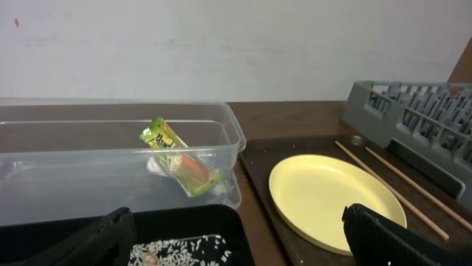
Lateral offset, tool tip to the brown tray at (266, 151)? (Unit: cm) Right by 5.3 centimeters.
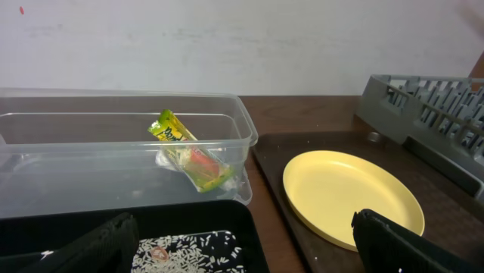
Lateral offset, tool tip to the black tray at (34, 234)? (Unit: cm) Left by 19.6 centimeters.
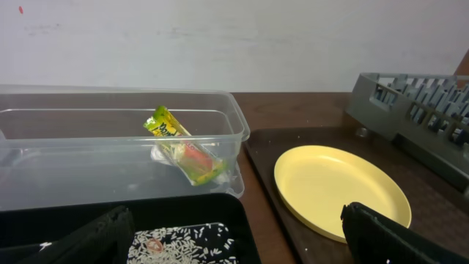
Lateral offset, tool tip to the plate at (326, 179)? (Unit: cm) Right by 14.0 centimeters.
